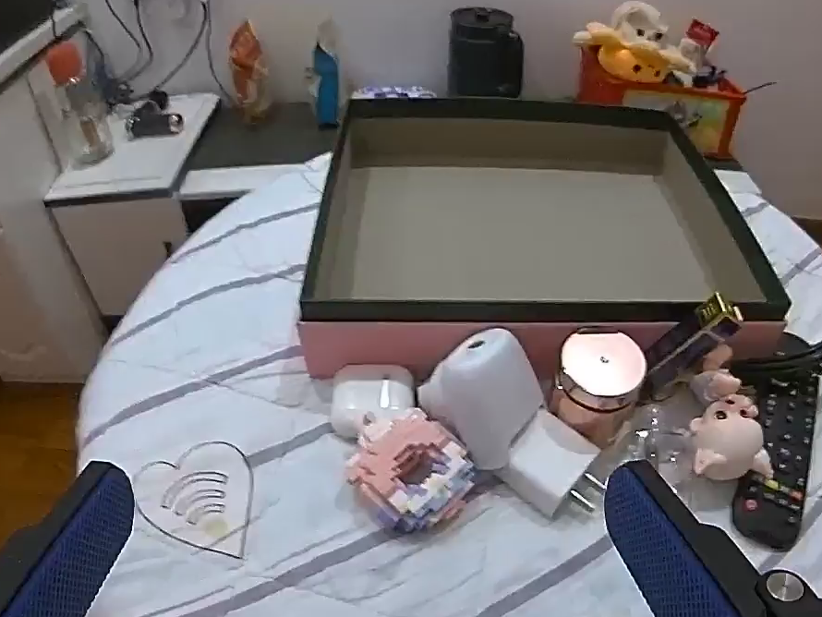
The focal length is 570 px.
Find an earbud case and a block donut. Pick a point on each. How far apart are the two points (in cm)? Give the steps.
Earbud case: pixel (368, 398), depth ≈ 29.2 cm
Block donut: pixel (416, 475), depth ≈ 25.7 cm
Difference across the image ≈ 3.8 cm
Depth difference = 29.2 - 25.7 = 3.5 cm
Total distance = √(difference across the image² + depth difference²) = √(3.8² + 3.5²) = 5.2 cm
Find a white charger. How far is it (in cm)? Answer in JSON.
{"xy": [552, 462], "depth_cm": 25.6}
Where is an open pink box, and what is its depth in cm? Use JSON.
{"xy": [526, 330], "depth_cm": 28.6}
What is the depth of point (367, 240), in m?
0.40
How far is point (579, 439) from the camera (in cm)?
26.3
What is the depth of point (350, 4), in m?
1.11
